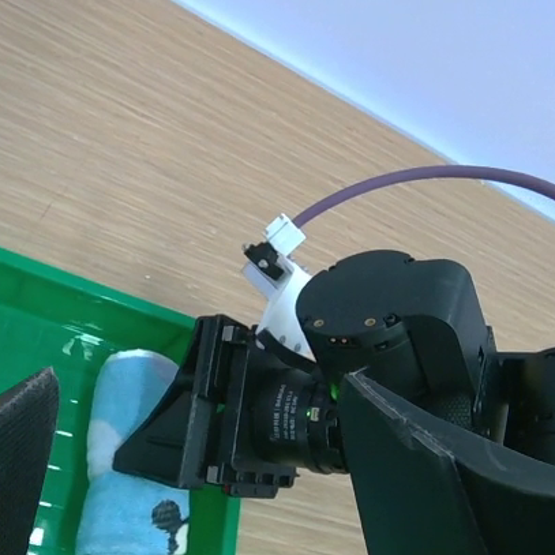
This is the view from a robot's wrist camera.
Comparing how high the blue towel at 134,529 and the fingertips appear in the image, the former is lower.
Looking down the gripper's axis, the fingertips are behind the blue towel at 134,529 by 3.1cm.
